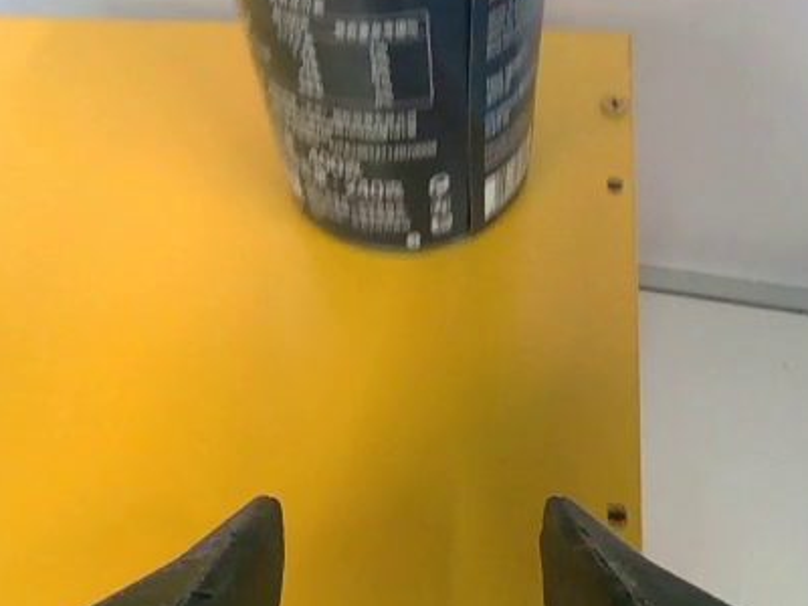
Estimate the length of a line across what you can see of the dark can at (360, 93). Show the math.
Physical span ≈ 6.6 cm
Opposite edges: (265, 93), (534, 93)
Span in pixels = 534 - 265 = 269 px
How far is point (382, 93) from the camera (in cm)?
17.0
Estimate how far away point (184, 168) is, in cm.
24.2
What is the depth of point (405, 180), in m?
0.194
